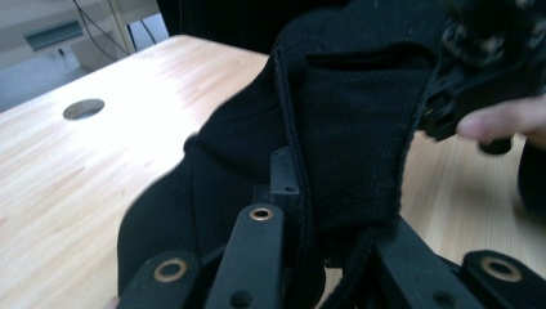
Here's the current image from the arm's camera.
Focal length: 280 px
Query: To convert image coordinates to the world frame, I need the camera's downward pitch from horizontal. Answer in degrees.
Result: 44 deg.
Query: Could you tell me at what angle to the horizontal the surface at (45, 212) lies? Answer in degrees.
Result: 0 deg.
